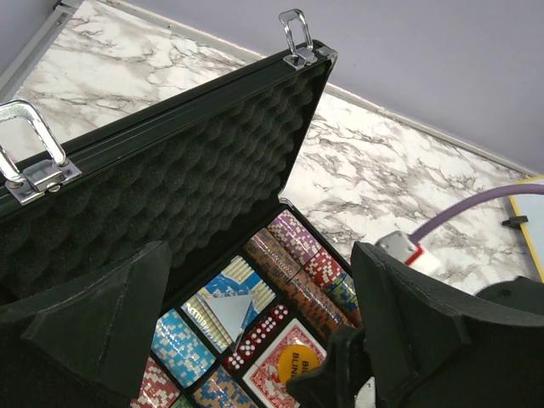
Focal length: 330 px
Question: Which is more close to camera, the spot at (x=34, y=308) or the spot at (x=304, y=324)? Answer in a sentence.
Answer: The spot at (x=34, y=308) is closer.

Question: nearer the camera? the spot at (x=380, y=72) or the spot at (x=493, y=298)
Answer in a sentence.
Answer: The spot at (x=493, y=298) sits closer.

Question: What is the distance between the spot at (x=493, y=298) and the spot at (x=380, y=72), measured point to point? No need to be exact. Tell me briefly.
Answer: Around 547 millimetres, point to point.

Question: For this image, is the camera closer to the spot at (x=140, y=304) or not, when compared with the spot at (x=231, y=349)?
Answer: yes

